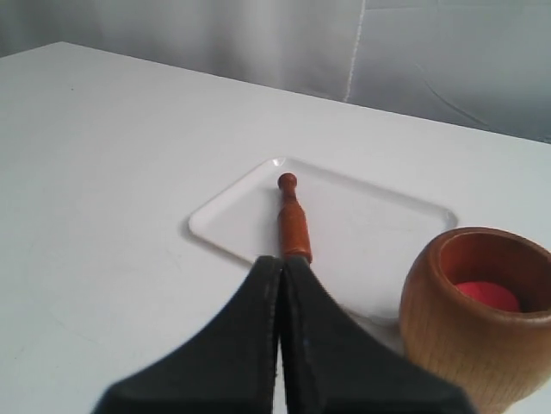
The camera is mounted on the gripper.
The pestle at [292, 220] or pixel [124, 175], farther from camera? Answer: pixel [124, 175]
Give me the depth of pixel [463, 233]. In m, please. Answer: 0.297m
Work out how far pixel [61, 259] is from the camera's viewpoint. In m, please. Answer: 0.446m
checking depth order, pixel [518, 26] or pixel [91, 109] nearer the camera? Answer: pixel [518, 26]
What is the depth value of pixel [278, 99]? In m, please. Answer: 0.812m
How far back from the lens is pixel [513, 91]? In m, please. Answer: 0.710m
